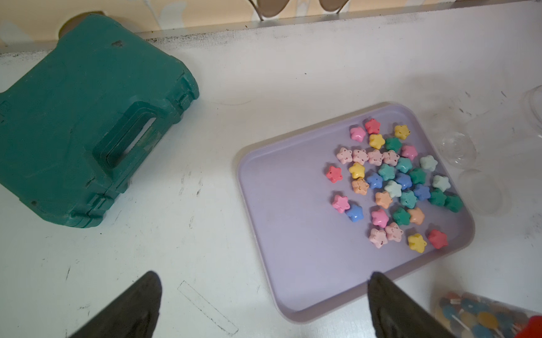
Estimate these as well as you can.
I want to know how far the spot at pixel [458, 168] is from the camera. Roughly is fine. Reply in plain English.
Roughly 34 centimetres.
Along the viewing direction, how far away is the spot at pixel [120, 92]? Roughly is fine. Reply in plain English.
I'd estimate 27 centimetres.
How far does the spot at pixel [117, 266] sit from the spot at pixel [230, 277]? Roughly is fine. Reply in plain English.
About 15 centimetres apart.
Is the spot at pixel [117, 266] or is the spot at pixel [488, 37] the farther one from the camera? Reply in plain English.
The spot at pixel [488, 37] is more distant.
